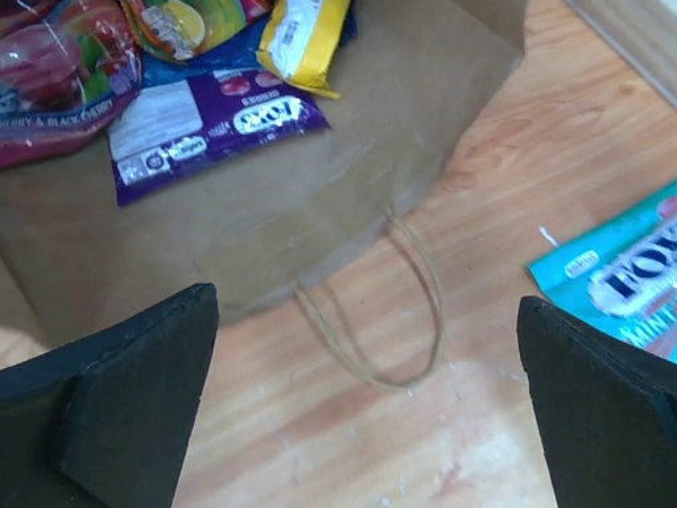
> In the frame, is the green packet at (669,277) right or left of the jaws?
right
> Please state whether the yellow packet at (300,40) is down or up from the green packet at (669,277) in the image frame.
up
> Would moving right or moving left take the gripper away from the yellow packet at (300,40)?
right
> The purple packet at (199,122) is the goal: which vertical direction on screen gets the green packet at (669,277) there?
up
> if the gripper shifts left, is it moving away from the purple packet at (199,122)? (yes/no)
No
> If the gripper were moved 10 cm forward, would its fingertips stop short of the purple packet at (199,122)? (yes/no)
Yes
